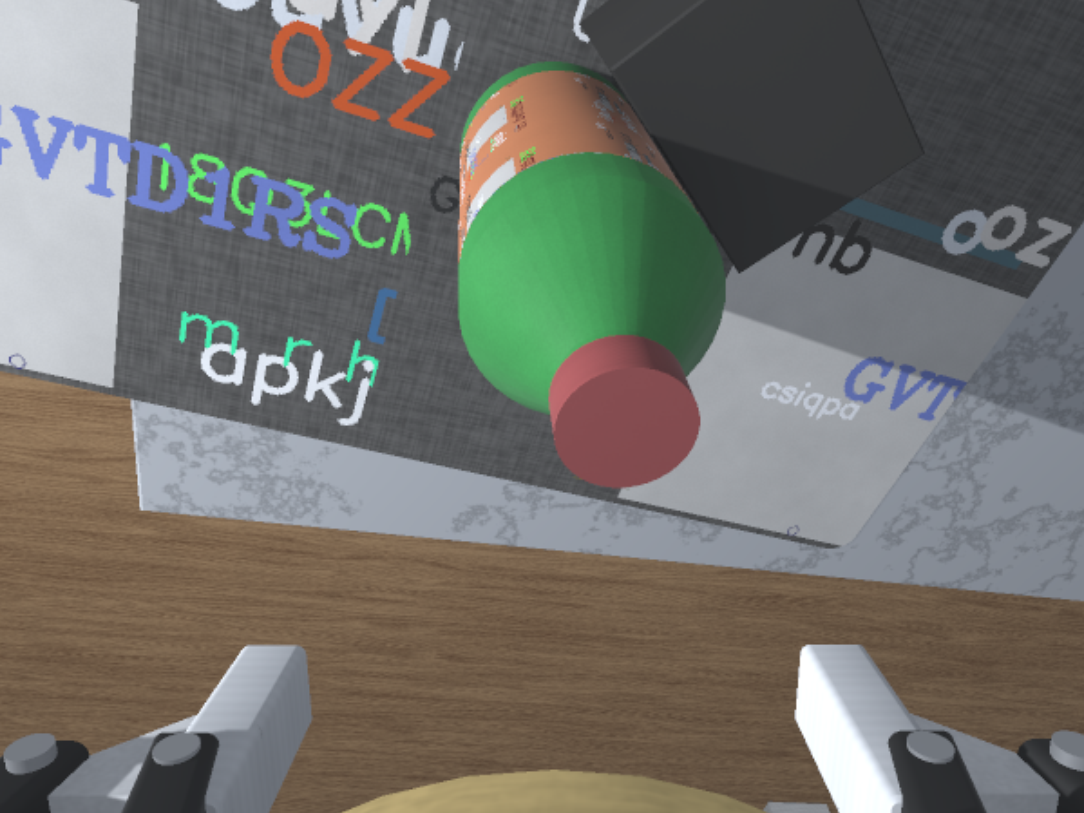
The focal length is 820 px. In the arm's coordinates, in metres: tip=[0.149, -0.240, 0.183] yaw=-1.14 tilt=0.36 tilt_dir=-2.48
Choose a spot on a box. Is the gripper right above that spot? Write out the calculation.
Box: at (759, 102)
Going straight down, the gripper lands at: (515, 328)
Error right in the image ~ 0.075 m
Error up in the image ~ 0.031 m
Image right, in the arm's axes = (cos(yaw), sin(yaw)) = (cos(-1.14), sin(-1.14)) = (0.418, -0.909)
Image up, in the arm's axes = (-sin(yaw), cos(yaw)) = (0.909, 0.418)
Move = error right * image right + error up * image up = 0.075 * (0.418, -0.909) + 0.031 * (0.909, 0.418) = (0.060, -0.055) m
Goal = tip + move = (0.149, -0.240) + (0.060, -0.055) = (0.209, -0.295) m
Distance to move = sqrt(0.060**2 + (-0.055)**2) = 0.081 m
Lined up (within 0.02 m)? 0.081 >= 0.02, so no
